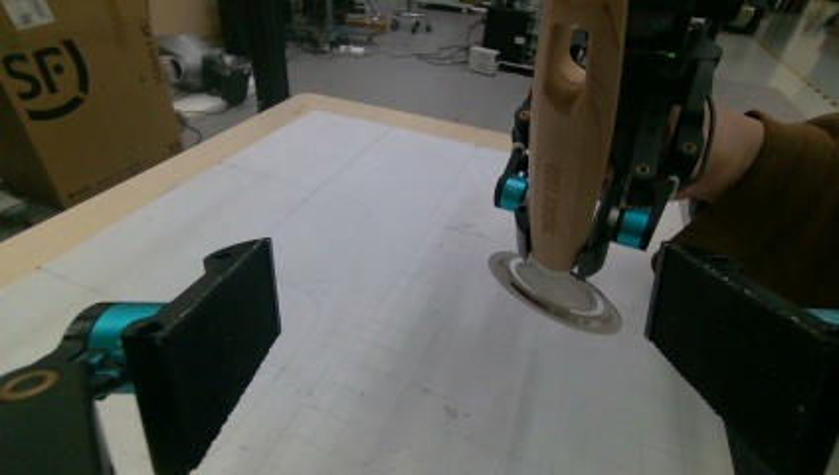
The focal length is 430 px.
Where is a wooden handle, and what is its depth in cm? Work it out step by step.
Position in the image: (574, 92)
Edges: (530, 129), (609, 137)
Apparent size = sqrt((609 - 530)^2 + (137 - 129)^2) = 79 px
Real size: about 2.3 cm
Depth = focal length * real size / apparent size = 430 * 2.3 / 79 = 12.5 cm
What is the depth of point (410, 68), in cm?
299.8
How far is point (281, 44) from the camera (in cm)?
133.5
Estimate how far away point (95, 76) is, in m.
1.40
